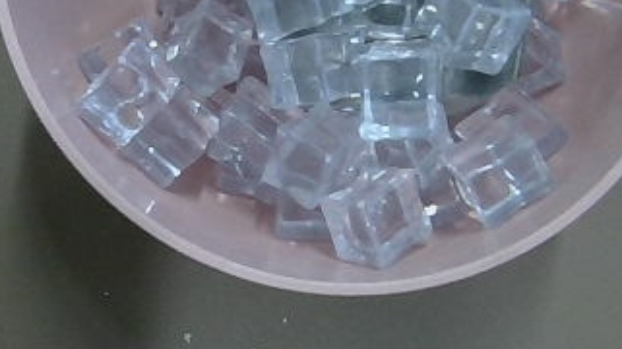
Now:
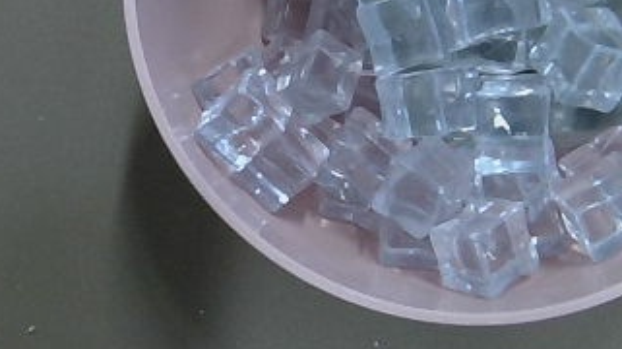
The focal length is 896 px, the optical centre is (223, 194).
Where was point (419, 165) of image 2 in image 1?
[307, 134]
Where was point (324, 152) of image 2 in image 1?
[215, 124]
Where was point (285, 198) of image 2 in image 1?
[177, 173]
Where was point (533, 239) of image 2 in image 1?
[430, 207]
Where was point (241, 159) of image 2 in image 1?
[128, 134]
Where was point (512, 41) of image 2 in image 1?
[399, 5]
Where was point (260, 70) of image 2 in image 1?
[151, 42]
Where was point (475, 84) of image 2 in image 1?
[361, 48]
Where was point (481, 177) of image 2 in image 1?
[373, 145]
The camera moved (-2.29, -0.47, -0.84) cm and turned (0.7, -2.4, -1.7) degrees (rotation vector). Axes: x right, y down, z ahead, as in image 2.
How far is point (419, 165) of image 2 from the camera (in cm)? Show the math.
Match in image 1: (307, 134)
Lens distortion: small
Without the rotation = (307, 134) rotated by (-0.7, 2.4, 1.7) degrees = (347, 148)
Shift in x = 347 - 419 = -72 px
Pixels from centre = 347 - 223 = 124 px
Depth = (focal length * move right - pixels from centre * move ahead) / shift = (896 * (-2.29) - 124 * (-0.84)) / (-72) = (-2051.84 - (-104.16)) / (-72) = -1947.68 / (-72) = 27.1 cm
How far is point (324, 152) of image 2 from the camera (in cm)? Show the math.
Match in image 1: (215, 124)
Lens distortion: small
Without the rotation = (215, 124) rotated by (-0.7, 2.4, 1.7) degrees = (254, 135)
Shift in x = 254 - 324 = -70 px
Pixels from centre = 254 - 223 = 31 px
Depth = (focal length * move right - pixels from centre * move ahead) / shift = (896 * (-2.29) - 31 * (-0.84)) / (-70) = (-2051.84 - (-26.04)) / (-70) = -2025.8 / (-70) = 28.9 cm
